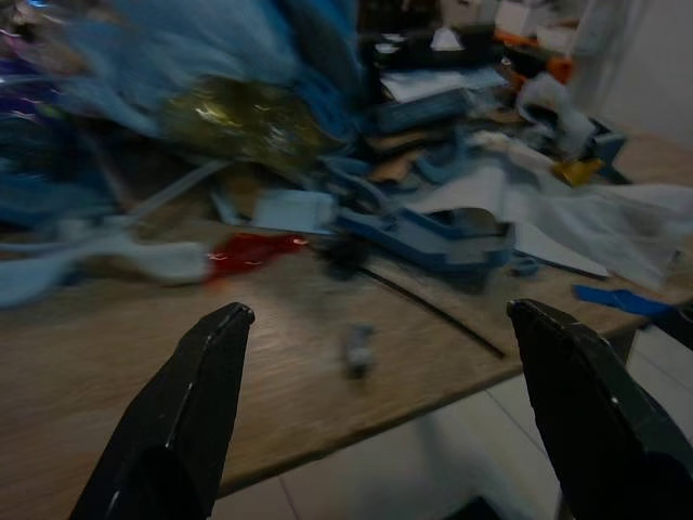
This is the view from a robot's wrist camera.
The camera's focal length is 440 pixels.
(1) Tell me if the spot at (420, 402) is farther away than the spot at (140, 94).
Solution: no
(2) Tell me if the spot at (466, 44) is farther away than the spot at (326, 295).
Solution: yes
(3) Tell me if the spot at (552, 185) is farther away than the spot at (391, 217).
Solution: yes
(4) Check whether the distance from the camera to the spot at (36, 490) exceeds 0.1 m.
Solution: yes
